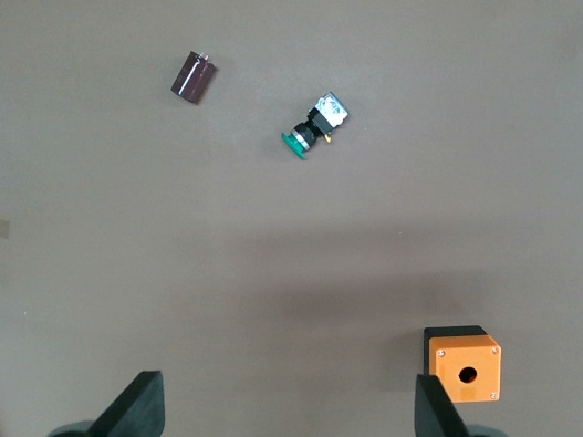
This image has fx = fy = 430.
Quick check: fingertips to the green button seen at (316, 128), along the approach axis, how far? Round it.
35 centimeters
